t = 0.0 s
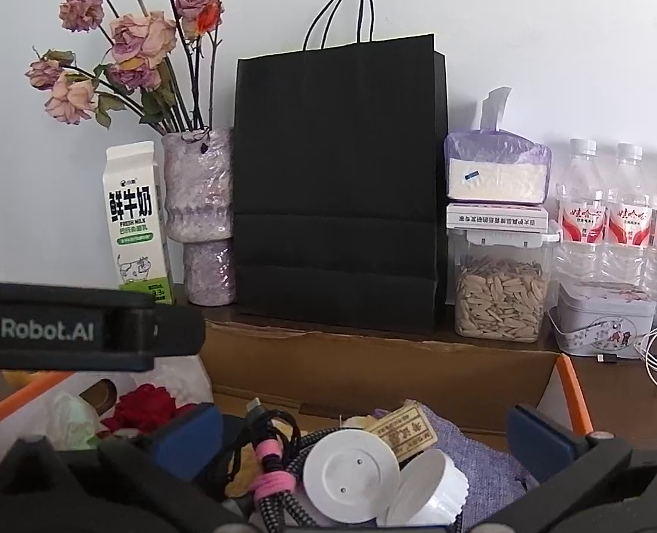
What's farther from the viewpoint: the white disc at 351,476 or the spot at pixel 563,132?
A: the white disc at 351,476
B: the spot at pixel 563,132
B: the spot at pixel 563,132
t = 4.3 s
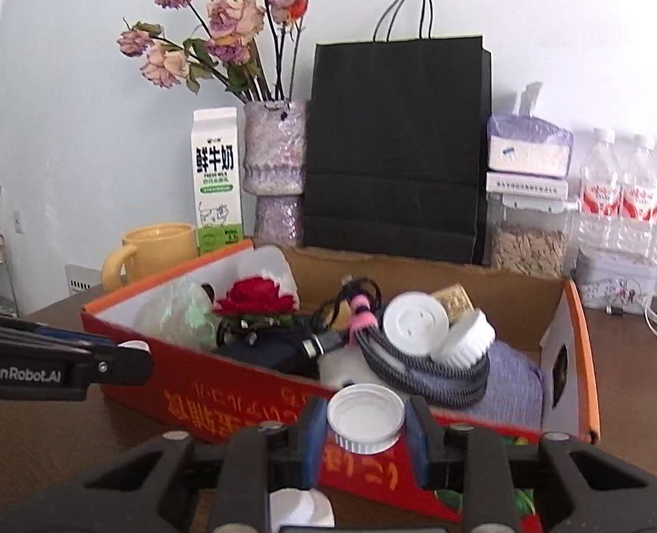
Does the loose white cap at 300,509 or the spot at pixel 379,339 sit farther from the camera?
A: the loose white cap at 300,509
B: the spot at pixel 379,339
B: the spot at pixel 379,339
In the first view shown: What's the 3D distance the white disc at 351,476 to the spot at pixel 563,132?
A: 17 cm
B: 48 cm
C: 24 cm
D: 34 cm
B: 48 cm
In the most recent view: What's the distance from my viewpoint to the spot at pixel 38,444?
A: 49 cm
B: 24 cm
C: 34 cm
B: 24 cm
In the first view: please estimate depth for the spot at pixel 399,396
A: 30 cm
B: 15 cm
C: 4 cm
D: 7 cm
A: 30 cm
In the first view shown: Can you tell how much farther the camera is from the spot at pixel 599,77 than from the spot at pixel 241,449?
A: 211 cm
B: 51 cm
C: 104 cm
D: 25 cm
D: 25 cm
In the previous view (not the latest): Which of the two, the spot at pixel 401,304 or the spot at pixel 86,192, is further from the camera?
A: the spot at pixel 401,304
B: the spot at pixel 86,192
B: the spot at pixel 86,192
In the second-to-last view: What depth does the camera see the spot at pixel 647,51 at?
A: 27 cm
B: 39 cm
B: 39 cm
